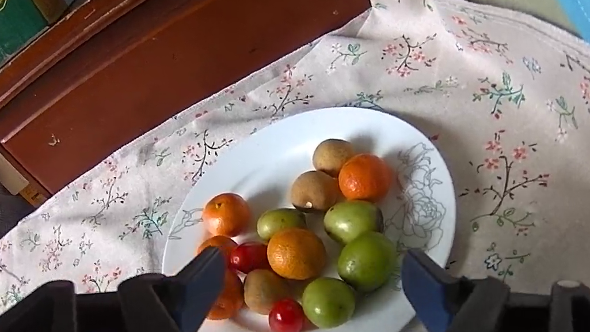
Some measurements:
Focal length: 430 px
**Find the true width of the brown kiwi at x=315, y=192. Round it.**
3 cm

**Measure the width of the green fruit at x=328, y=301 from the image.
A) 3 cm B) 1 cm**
A

